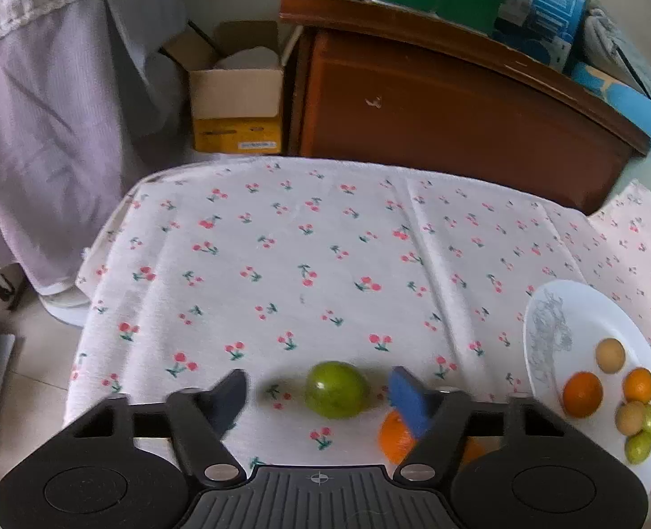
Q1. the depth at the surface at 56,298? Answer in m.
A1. approximately 0.447 m

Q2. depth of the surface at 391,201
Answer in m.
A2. approximately 0.293 m

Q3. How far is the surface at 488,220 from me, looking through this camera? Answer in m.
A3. approximately 0.301 m

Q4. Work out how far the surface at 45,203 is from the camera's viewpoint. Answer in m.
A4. approximately 0.325 m

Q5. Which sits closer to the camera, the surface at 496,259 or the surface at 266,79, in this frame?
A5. the surface at 496,259

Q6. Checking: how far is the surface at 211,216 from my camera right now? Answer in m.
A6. approximately 0.248 m

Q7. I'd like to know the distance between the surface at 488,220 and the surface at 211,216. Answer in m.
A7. approximately 0.255 m

